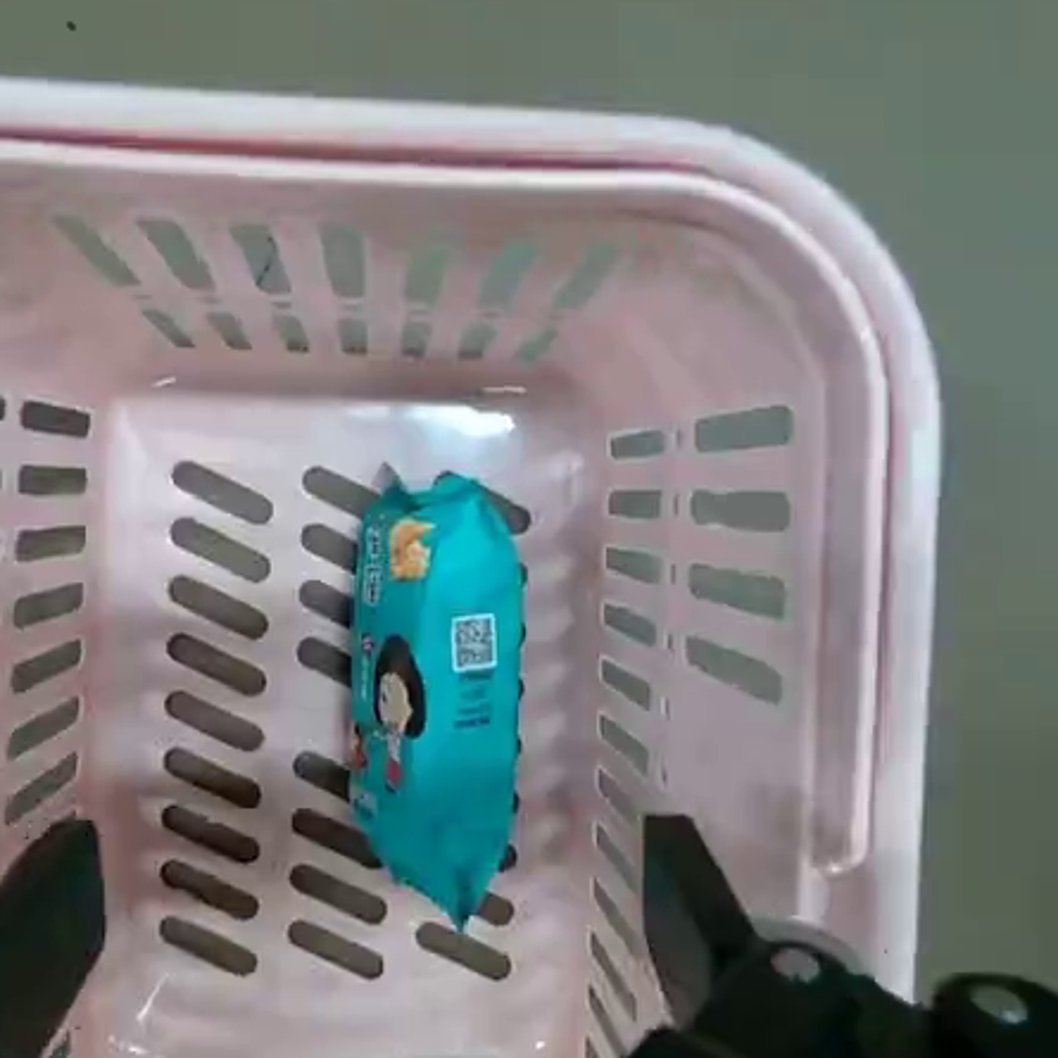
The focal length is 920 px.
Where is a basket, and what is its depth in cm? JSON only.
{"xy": [312, 127], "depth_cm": 14.1}
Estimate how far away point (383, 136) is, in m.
0.14
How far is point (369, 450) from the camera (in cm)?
29.4
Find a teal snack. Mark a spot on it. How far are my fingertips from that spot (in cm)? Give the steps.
Where the fingertips would meet: pixel (381, 823), depth ≈ 15.6 cm
Teal snack: pixel (433, 688), depth ≈ 24.6 cm
Forward = object depth − fingertip depth = 24.6 − 15.6 = 9.0 cm
Right of the fingertips ≈ 0.9 cm
Down from the fingertips ≈ -0.5 cm
Distance = √(forward² + right² + down²) = √(9.0² + 0.9² + (-0.5)²) = 9.1 cm
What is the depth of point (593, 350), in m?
0.24
